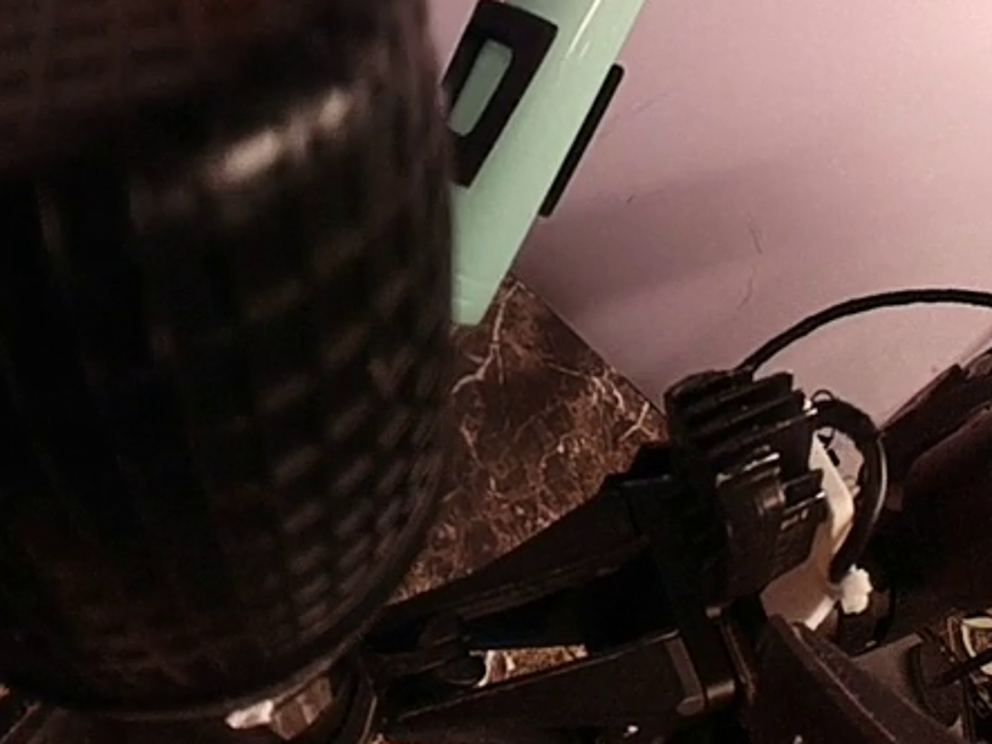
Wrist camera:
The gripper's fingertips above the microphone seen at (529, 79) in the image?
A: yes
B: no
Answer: B: no
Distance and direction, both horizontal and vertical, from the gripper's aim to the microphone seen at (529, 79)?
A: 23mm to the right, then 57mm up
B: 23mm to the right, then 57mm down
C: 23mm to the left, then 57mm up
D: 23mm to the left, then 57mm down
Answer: A: 23mm to the right, then 57mm up
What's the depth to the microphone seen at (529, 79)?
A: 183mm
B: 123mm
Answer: A: 183mm
